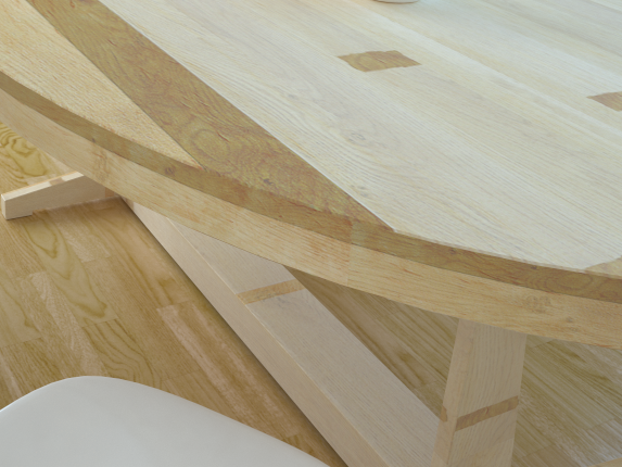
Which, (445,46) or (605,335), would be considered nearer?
(605,335)

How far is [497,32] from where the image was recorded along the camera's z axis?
136 centimetres

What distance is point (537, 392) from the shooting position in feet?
6.00

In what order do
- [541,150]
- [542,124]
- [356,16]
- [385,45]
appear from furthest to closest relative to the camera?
1. [356,16]
2. [385,45]
3. [542,124]
4. [541,150]

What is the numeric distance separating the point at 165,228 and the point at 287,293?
1.31 feet

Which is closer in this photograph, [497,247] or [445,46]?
[497,247]

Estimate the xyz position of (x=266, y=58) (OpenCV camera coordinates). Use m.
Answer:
(-0.06, -0.22, 1.18)

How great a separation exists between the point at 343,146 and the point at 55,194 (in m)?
1.49

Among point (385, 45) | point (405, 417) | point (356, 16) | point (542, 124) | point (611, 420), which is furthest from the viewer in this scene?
point (611, 420)

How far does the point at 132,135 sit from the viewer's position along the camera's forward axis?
3.09 feet

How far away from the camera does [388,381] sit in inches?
65.8

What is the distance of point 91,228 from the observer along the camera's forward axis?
226 centimetres

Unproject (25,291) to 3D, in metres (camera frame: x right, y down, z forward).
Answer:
(-0.58, 0.12, 2.02)

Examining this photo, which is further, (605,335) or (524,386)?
(524,386)

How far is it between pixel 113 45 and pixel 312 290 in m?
1.01

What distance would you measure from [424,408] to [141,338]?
59cm

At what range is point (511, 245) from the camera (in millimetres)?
793

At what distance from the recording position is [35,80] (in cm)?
105

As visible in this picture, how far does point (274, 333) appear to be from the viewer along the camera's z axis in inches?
69.8

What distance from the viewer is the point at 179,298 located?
2.03 m

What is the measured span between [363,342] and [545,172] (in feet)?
3.44

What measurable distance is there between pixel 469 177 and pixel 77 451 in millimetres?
450

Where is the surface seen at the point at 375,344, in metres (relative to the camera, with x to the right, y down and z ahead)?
(0.13, 0.22, 1.93)
